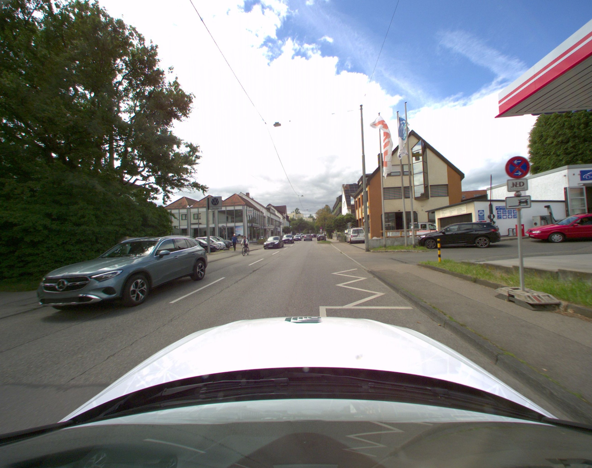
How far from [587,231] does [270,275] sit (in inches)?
654

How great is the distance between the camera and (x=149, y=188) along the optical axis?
13.3 meters

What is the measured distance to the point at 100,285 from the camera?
4812mm

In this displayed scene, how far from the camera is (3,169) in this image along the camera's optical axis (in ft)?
30.0

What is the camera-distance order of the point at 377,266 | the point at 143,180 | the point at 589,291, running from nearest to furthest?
the point at 589,291, the point at 377,266, the point at 143,180

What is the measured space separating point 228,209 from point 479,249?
3461 cm

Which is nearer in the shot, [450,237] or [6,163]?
[6,163]

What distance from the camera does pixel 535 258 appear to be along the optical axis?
8.14 meters

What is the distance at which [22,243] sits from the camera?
793 cm

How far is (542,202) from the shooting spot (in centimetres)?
1574

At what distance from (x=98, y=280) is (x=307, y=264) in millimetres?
7856

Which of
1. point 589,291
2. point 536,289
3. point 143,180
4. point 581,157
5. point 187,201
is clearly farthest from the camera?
point 187,201

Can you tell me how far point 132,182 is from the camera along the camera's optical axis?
39.4 feet

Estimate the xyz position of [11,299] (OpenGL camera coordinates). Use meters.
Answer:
(-7.94, -1.80, -6.09)

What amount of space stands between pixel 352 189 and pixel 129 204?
144 feet

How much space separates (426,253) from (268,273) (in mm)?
9248

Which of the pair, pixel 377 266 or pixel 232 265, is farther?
pixel 232 265

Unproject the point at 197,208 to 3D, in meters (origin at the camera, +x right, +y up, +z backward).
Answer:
(-17.88, 4.21, -38.61)

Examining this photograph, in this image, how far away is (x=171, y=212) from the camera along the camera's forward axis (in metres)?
13.6

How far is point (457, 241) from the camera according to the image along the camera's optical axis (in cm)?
1365

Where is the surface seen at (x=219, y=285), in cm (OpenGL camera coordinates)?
(-249, -162, -687)

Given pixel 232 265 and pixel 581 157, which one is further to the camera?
pixel 581 157

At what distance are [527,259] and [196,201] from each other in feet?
160
